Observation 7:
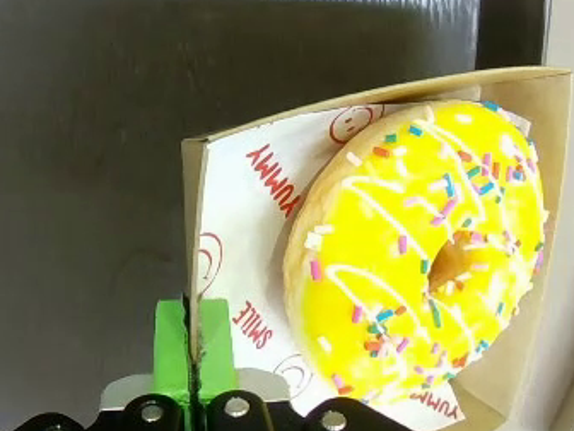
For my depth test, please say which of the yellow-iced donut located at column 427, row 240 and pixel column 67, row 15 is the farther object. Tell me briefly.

Pixel column 67, row 15 is deeper.

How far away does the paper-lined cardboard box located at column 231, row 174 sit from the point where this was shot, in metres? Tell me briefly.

The camera is 0.142 metres from the paper-lined cardboard box located at column 231, row 174.

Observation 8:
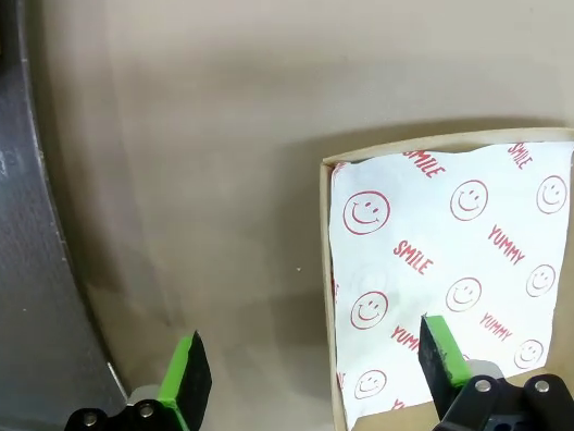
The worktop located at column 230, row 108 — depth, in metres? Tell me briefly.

It's about 0.136 metres away.

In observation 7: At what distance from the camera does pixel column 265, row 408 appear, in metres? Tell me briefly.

I'd estimate 0.105 metres.

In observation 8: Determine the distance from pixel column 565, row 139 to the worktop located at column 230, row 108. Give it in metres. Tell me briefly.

I get 0.136 metres.

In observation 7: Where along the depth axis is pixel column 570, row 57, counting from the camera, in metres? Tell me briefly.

Pixel column 570, row 57 sits about 0.250 metres away.

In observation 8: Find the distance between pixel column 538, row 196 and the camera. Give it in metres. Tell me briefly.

The depth is 0.151 metres.

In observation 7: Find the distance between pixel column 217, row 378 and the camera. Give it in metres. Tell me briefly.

Maybe 0.117 metres.

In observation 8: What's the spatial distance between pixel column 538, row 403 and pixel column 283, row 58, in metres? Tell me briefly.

About 0.133 metres.

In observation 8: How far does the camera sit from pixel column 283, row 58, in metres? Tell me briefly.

About 0.132 metres.

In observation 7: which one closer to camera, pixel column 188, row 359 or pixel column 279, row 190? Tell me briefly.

The closer one is pixel column 188, row 359.

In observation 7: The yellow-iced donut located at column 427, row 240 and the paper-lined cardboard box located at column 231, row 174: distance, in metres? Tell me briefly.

They're about 0.055 metres apart.

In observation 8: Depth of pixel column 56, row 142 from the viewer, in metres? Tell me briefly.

The camera is 0.136 metres from pixel column 56, row 142.

